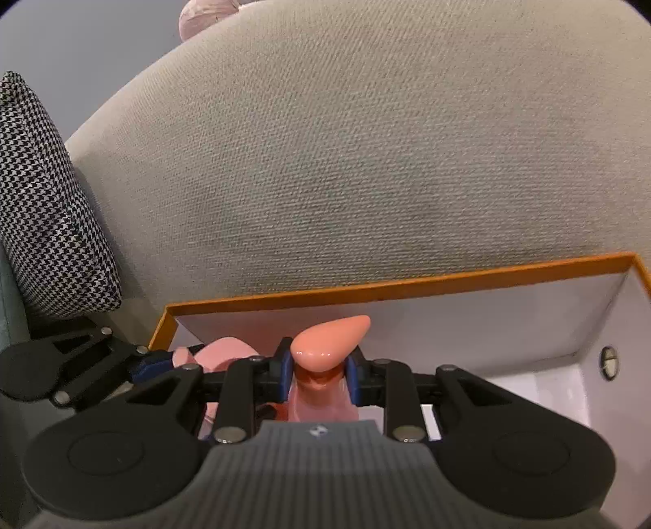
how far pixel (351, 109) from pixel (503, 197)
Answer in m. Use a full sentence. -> The straight-line distance between pixel (351, 109) and pixel (503, 197) is 0.085 m.
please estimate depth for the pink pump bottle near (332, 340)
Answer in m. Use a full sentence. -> From the lens, the pink pump bottle near (332, 340) is about 0.119 m away.
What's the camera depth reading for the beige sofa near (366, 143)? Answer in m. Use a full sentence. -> The picture puts the beige sofa near (366, 143) at a depth of 0.135 m.
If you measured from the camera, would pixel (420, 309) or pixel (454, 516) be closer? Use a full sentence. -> Pixel (420, 309) and pixel (454, 516) differ in depth, and the closer of them is pixel (454, 516).
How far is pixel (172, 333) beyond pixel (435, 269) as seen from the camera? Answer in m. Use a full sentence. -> The additional distance from the camera to pixel (172, 333), beyond pixel (435, 269), is 0.036 m.
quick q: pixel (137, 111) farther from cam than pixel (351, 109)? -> yes
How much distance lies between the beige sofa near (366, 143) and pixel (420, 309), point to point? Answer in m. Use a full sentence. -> Going straight from the beige sofa near (366, 143) to pixel (420, 309) covers 0.085 m.
